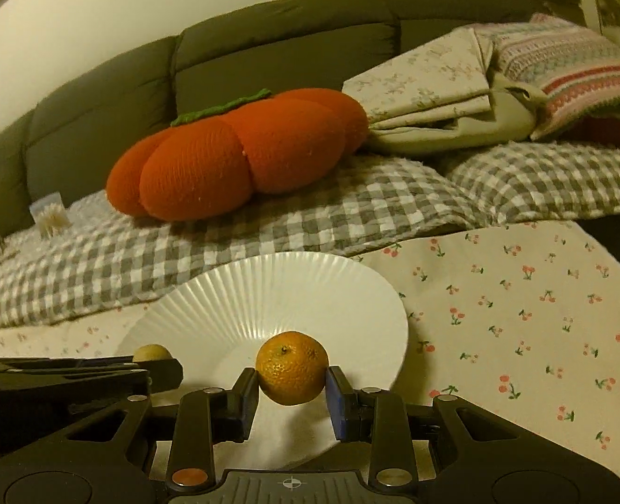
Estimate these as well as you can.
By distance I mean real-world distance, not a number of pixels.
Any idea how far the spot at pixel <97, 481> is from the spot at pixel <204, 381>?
7.9 inches
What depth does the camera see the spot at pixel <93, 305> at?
14.0 inches
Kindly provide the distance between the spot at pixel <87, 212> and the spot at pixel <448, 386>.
29.8 inches
